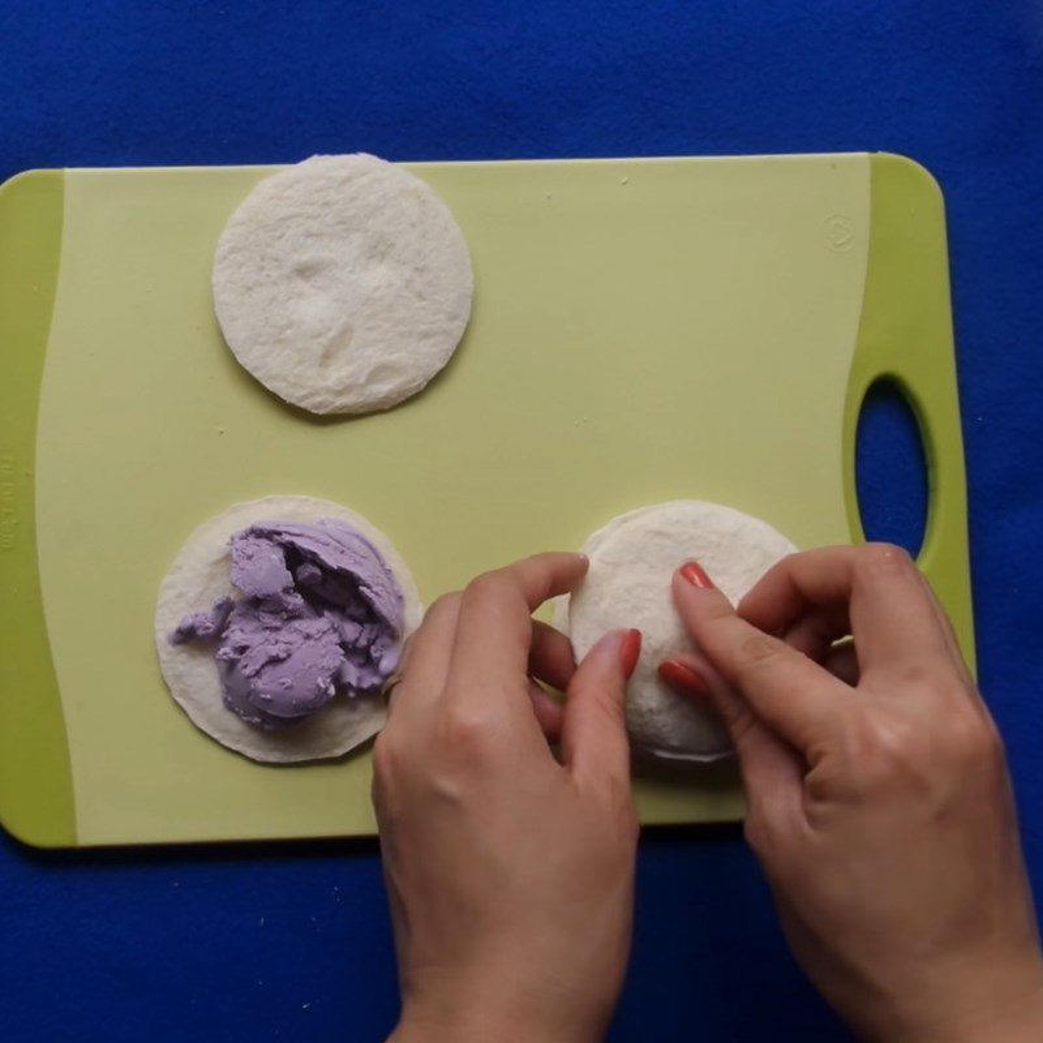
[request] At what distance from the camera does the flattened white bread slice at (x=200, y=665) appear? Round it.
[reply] roughly 57 centimeters
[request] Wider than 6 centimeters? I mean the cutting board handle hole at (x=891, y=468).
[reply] no
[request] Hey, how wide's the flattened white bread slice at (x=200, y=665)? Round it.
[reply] roughly 9 centimeters
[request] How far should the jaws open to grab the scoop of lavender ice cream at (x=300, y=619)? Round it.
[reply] roughly 7 centimeters
